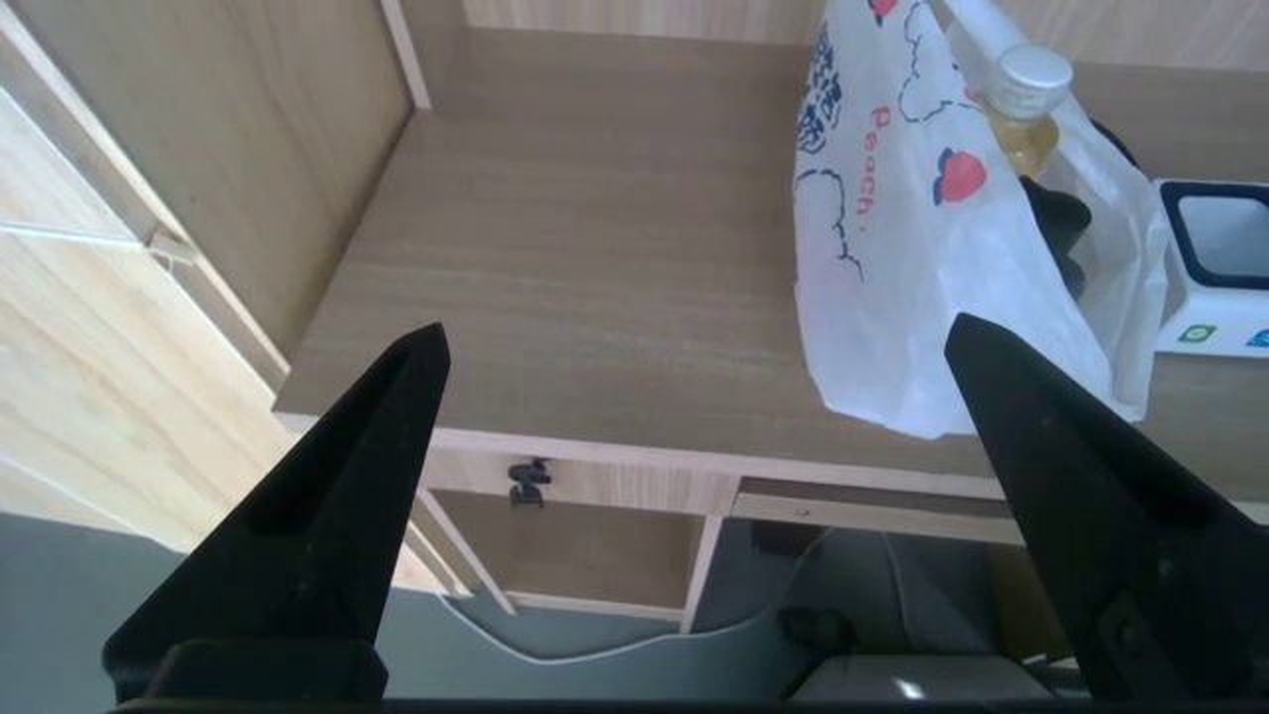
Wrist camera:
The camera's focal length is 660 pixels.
Q: How wide does the white cap located at (x=1034, y=72) measure? Write numbers in words.
A: four centimetres
Q: Guess how far the bag is from the lens. Write numbers in words.
A: thirty-four centimetres
Q: Estimate the camera's range to the white cap located at (x=1034, y=72). Write numbers in words.
A: thirty-three centimetres
Q: Roughly how far is the white cap located at (x=1034, y=72) from the bag located at (x=922, y=248) in the actual scene? Write numbers in words.
A: eleven centimetres
